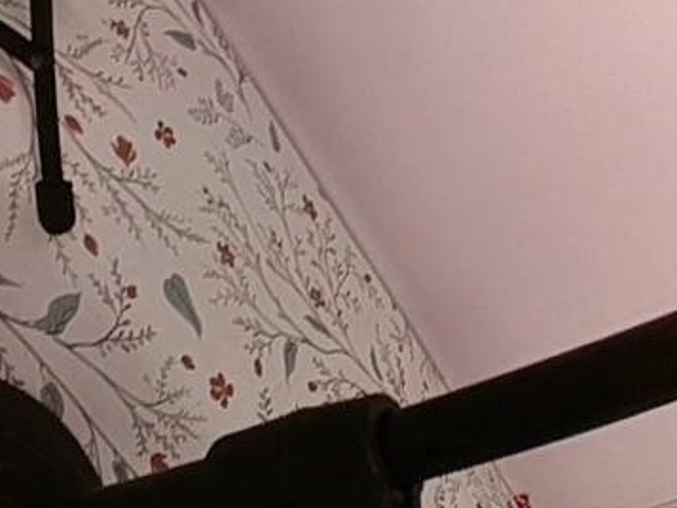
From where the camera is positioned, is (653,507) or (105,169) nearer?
(105,169)

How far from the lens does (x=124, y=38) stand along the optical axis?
0.341 meters

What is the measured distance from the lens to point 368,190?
537mm

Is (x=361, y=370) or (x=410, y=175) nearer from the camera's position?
(x=361, y=370)

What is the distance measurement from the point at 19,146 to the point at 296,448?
20.9cm

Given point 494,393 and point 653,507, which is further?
point 653,507

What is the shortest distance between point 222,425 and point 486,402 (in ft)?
0.726

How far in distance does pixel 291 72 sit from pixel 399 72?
85 mm

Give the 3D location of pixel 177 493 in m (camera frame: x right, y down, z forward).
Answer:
(-0.029, 0.043, 0.108)

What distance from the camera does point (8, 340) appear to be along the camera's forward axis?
0.206 m

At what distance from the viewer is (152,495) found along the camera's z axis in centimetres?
11.1

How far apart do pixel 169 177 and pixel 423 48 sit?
238mm

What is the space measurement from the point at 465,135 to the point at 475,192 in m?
0.049

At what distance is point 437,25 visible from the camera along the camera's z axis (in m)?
0.461

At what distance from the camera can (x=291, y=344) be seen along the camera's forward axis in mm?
368

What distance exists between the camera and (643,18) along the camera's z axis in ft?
1.397

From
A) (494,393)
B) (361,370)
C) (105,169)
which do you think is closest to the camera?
(494,393)

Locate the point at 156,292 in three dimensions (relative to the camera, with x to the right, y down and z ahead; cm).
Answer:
(-8.3, 1.7, 28.7)

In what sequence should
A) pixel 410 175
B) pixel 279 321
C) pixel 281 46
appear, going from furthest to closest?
pixel 410 175 > pixel 281 46 > pixel 279 321

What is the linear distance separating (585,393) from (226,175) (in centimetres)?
32.1

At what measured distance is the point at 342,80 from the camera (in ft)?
1.626

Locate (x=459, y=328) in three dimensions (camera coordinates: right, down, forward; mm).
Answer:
(112, 69, 587)

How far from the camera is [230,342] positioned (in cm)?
32.0
